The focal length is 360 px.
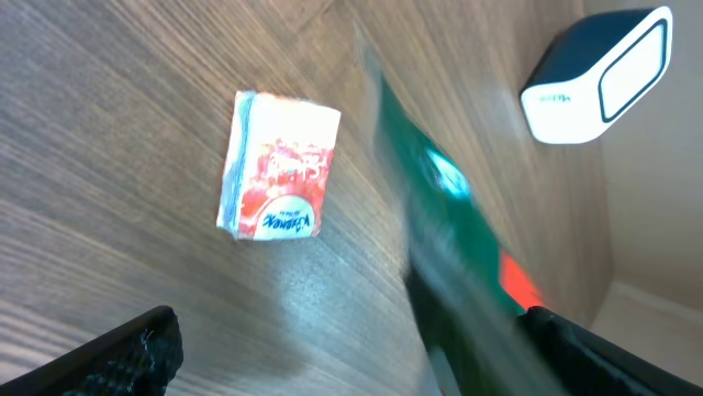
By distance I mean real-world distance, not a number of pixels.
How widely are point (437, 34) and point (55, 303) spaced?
285 millimetres

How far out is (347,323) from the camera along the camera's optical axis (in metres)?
0.287

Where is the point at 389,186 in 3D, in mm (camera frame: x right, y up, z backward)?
(28, 10, -278)

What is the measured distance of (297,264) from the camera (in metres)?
0.240

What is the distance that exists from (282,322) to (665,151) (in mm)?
576

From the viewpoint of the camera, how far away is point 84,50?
5.65 inches

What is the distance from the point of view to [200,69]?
0.172 metres

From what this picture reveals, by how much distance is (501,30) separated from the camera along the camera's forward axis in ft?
1.045

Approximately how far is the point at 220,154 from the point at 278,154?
1.32 inches

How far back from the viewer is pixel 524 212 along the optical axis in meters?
0.445

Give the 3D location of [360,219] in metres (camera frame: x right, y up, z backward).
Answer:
(0.006, -0.015, -0.267)

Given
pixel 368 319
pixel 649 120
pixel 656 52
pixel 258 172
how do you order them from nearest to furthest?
pixel 258 172
pixel 368 319
pixel 656 52
pixel 649 120

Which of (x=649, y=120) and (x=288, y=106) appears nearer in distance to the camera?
(x=288, y=106)

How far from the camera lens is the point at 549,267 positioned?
554 millimetres

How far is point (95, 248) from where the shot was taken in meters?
0.163

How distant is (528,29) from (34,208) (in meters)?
0.402

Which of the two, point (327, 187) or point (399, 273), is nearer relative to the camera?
point (327, 187)

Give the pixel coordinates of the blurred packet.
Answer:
(461, 242)
